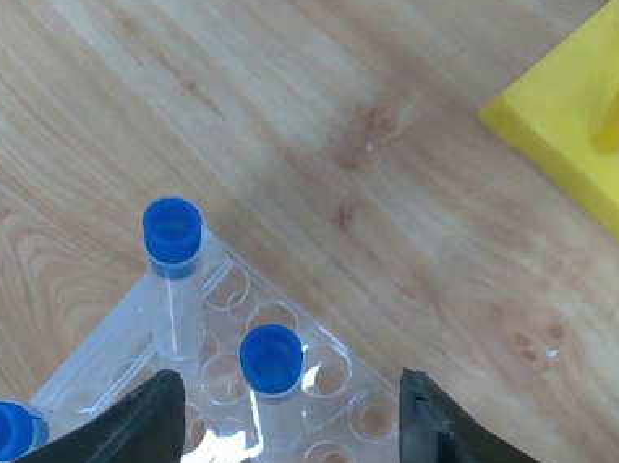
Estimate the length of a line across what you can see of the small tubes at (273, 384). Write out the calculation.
Actual size ≈ 1.0 cm
Endpoints: (248, 384), (300, 384)
Size in pixels = 300 - 248 = 52 px
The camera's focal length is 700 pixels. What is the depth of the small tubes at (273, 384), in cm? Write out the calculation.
Distance from the camera = focal length × actual size / size in pixels = 700 × 1.0 / 52 = 13.5 cm
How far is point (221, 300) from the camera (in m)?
0.23
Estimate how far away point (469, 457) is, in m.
0.10
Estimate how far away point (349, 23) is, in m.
0.25
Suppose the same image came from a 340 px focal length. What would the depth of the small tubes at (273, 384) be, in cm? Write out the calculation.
Distance from the camera = focal length × actual size / size in pixels = 340 × 1.0 / 52 = 6.5 cm
